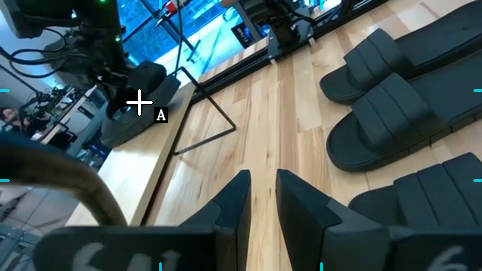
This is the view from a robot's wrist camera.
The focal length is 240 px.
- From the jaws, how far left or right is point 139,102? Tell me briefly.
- Estimate: 19 centimeters to the left.
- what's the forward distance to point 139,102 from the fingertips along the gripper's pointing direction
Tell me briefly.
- Estimated 33 centimeters.
